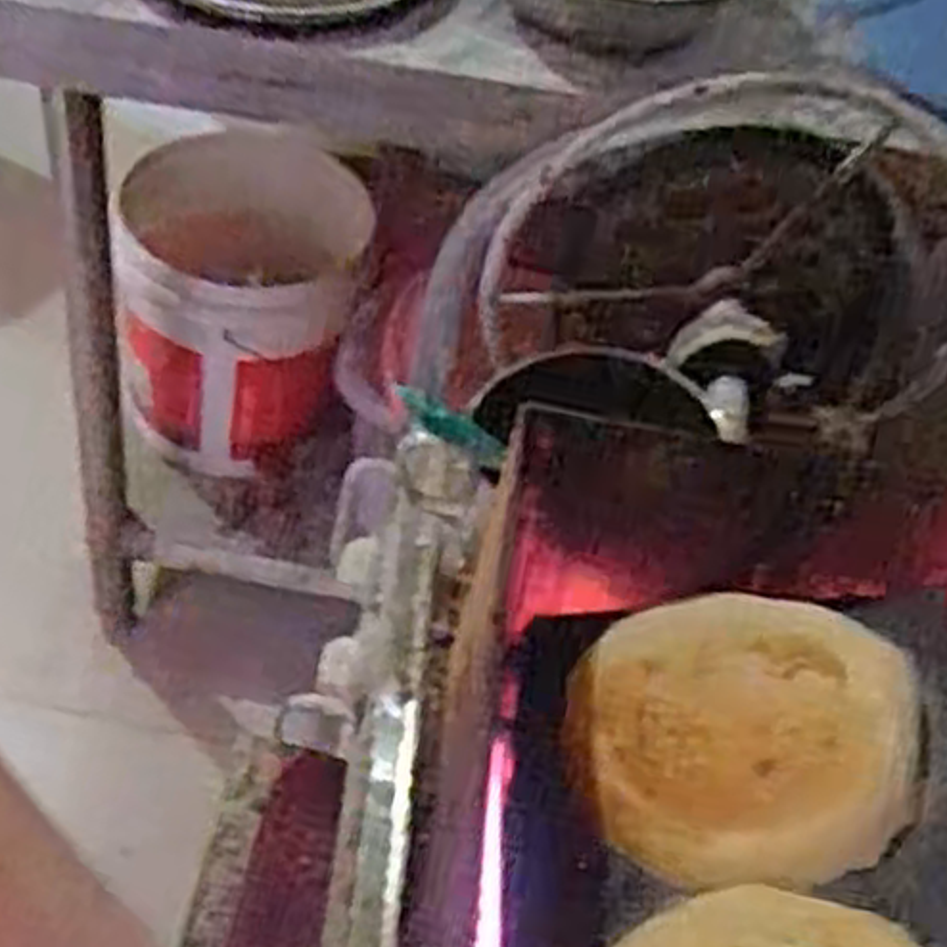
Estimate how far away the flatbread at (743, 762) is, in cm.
57.6
